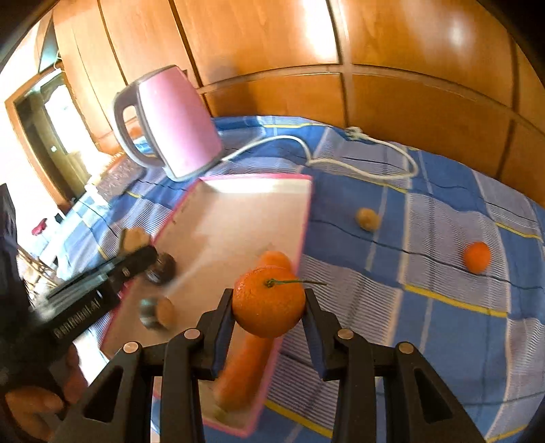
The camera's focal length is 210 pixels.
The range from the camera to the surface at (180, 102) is 30 cm.
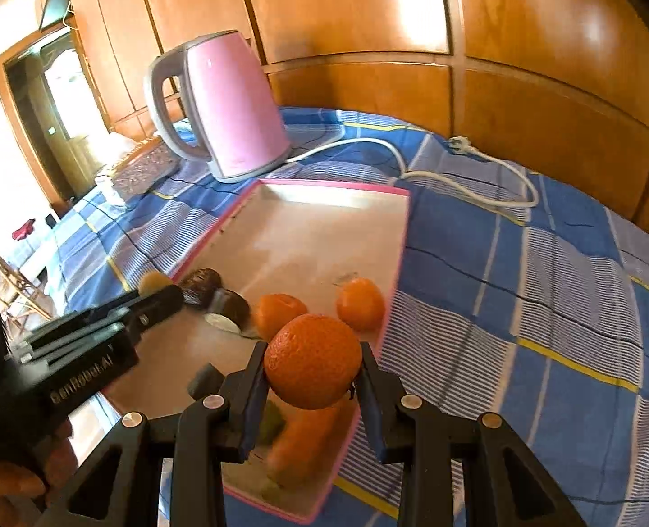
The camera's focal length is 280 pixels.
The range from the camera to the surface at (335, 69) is 42 cm.
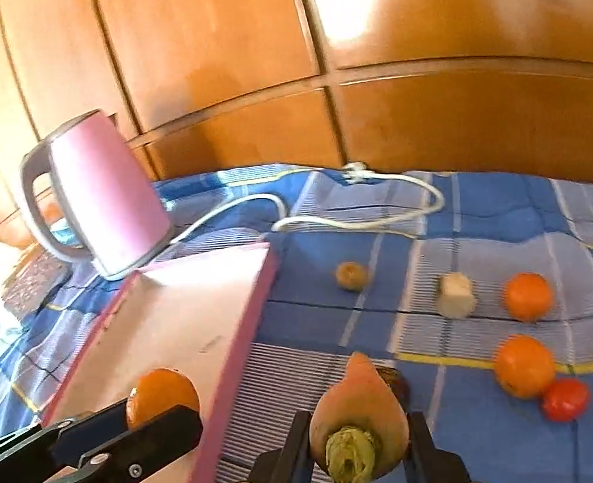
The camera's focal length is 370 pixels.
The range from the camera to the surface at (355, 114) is 49 cm.
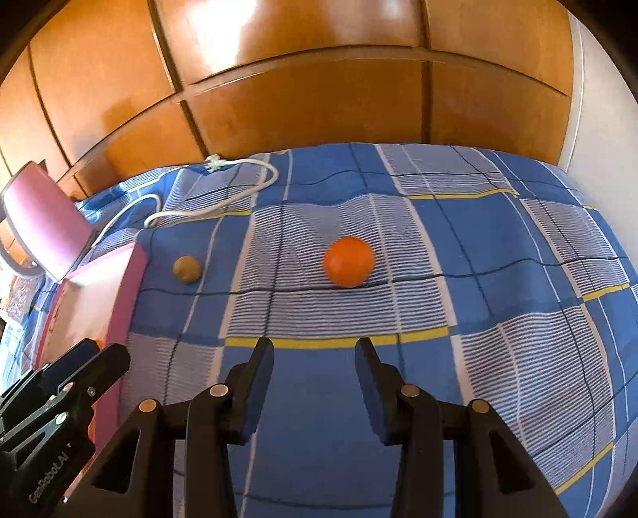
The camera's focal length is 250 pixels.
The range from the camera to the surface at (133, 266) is 22 cm.
